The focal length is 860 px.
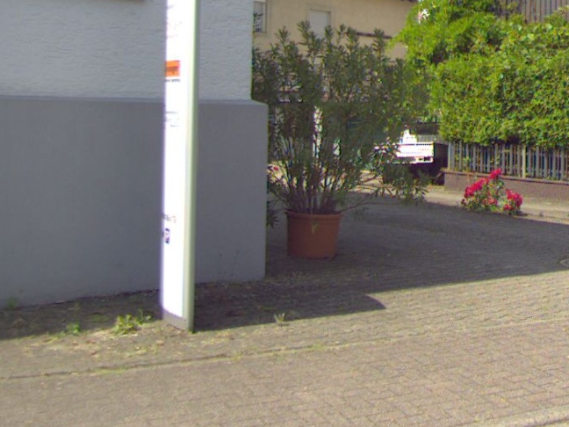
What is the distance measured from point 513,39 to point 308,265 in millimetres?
10926

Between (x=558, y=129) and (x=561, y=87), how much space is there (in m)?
0.79

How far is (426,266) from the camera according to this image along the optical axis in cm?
805

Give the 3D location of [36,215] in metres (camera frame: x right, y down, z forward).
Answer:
(-1.73, -0.01, 6.81)

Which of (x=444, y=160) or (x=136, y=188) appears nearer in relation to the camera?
(x=136, y=188)

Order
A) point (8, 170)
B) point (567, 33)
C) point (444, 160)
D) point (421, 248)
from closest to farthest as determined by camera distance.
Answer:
point (8, 170), point (421, 248), point (567, 33), point (444, 160)

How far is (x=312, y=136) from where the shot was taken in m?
8.83

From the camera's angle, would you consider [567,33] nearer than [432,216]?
No

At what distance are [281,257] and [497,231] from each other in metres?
3.30

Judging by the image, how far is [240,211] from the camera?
7.63 meters

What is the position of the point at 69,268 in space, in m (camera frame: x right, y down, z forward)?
(-1.54, 0.37, 7.00)

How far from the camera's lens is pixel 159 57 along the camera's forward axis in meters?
7.09

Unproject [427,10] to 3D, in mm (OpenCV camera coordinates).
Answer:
(3525, -4857, 21232)

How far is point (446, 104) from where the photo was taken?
1858 centimetres

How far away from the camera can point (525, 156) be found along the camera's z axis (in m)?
17.0

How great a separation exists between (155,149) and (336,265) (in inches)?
79.5

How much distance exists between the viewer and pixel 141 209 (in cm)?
718

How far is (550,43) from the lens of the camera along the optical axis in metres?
16.6

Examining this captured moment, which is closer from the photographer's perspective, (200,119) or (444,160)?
(200,119)

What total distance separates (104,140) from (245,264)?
156cm

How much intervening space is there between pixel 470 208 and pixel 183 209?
25.1ft

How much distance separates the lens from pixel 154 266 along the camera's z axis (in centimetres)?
726

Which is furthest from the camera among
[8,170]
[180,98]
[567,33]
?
[567,33]
